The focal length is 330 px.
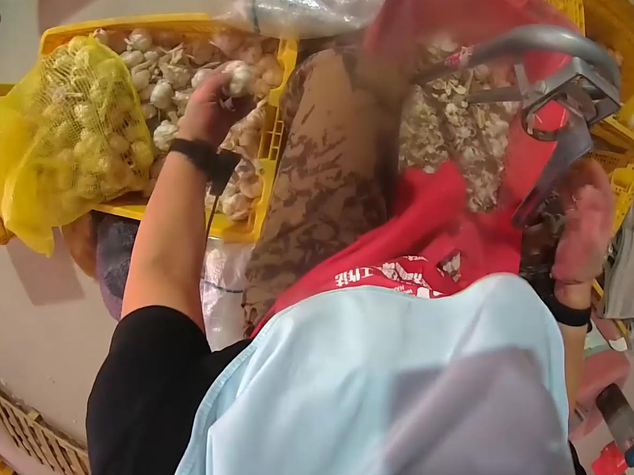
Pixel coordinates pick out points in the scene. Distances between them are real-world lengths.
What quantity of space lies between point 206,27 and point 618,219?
3.087 ft

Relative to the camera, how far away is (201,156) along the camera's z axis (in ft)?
1.306

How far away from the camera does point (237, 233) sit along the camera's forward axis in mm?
565

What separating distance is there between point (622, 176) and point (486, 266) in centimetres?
51.5

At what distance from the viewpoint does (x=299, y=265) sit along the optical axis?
1.272 ft

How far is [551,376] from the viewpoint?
17.9cm

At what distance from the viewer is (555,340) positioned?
0.196 meters

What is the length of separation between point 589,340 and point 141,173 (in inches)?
39.36

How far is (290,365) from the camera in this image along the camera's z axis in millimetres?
163

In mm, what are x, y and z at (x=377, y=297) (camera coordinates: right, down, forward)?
(44, 43, 231)

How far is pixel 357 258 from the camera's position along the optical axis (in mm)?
387

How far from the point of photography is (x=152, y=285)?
28.2cm

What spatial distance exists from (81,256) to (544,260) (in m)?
0.961

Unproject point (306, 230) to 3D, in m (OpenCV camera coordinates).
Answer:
(-0.012, -0.008, 0.374)

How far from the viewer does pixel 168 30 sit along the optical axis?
446mm

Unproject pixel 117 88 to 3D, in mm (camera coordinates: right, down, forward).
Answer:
(-315, -241, 413)

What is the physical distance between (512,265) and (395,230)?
238 mm
